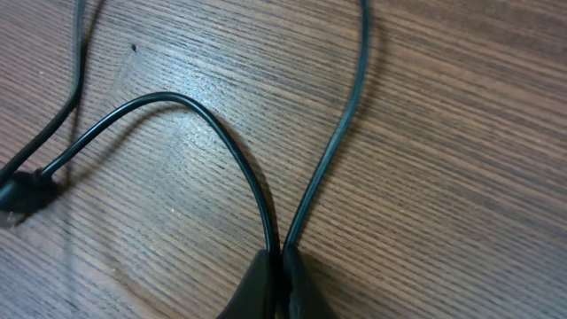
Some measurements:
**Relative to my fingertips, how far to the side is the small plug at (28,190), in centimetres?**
10.1 centimetres left.

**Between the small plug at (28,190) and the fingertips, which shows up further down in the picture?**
The fingertips.

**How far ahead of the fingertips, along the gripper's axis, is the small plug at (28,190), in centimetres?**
~2.6 centimetres.

